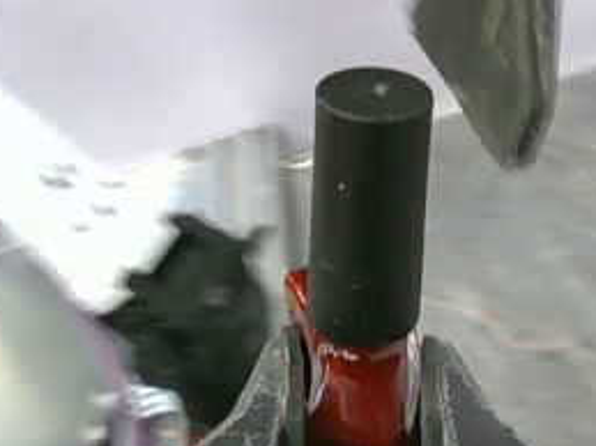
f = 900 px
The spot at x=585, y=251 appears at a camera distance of 61.3 centimetres.
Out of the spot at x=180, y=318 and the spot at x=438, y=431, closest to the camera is the spot at x=438, y=431.
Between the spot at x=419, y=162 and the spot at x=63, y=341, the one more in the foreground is the spot at x=419, y=162.
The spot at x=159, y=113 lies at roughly 83.8 centimetres from the camera.
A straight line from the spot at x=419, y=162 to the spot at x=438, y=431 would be 3.5 centimetres long.
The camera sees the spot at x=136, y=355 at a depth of 52.7 centimetres.
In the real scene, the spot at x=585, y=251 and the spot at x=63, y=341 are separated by 41.1 centimetres, point to point.
